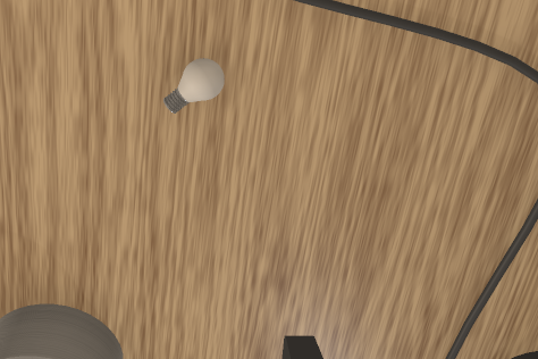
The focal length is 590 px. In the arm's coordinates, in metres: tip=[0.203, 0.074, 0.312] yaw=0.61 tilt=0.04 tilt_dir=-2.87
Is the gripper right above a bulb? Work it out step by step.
Bulb: at (196, 84)
Spot straight below the gripper: (170, 40)
Error right in the image ≈ 0.016 m
Error up in the image ≈ -0.019 m
Image right, in the arm's axes = (cos(yaw), sin(yaw)) = (cos(0.61), sin(0.61)) = (0.820, 0.573)
Image up, in the arm's axes = (-sin(yaw), cos(yaw)) = (-0.573, 0.820)
Move = error right · image right + error up · image up = 0.016 · (0.820, 0.573) + (-0.019) · (-0.573, 0.820) = (0.024, -0.006) m
Target = tip + move = (0.203, 0.074) + (0.024, -0.006) = (0.227, 0.068) m
Distance to move = √(0.024² + (-0.006)²) = 0.025 m
Lined up (within 0.02 m)? 0.025 ≥ 0.02, so no
